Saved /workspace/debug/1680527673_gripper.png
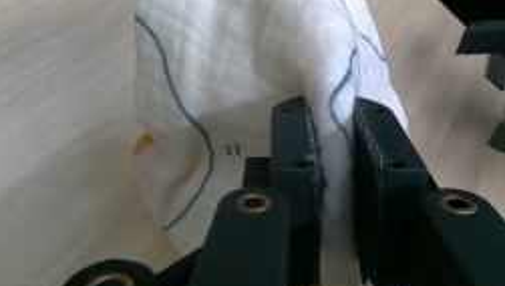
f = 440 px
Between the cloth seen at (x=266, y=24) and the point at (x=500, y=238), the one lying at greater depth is the cloth seen at (x=266, y=24).
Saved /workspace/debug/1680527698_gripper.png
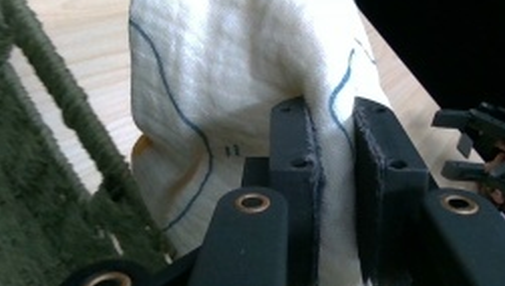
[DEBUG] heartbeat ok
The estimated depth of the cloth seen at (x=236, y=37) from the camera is 10.7 centimeters.
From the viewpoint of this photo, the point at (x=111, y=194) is 18.4 centimeters away.
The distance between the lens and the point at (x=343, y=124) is 9.1 centimeters.
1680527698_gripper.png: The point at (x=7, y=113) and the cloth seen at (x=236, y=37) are 17.9 centimeters apart.
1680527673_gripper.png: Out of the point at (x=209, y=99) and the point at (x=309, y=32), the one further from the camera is the point at (x=209, y=99).
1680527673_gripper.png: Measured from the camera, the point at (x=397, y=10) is 33.6 centimeters away.
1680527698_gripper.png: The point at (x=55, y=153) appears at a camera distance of 21.4 centimeters.
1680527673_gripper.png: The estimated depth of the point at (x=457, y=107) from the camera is 31.6 centimeters.
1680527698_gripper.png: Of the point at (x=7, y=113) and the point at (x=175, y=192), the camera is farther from the point at (x=7, y=113).
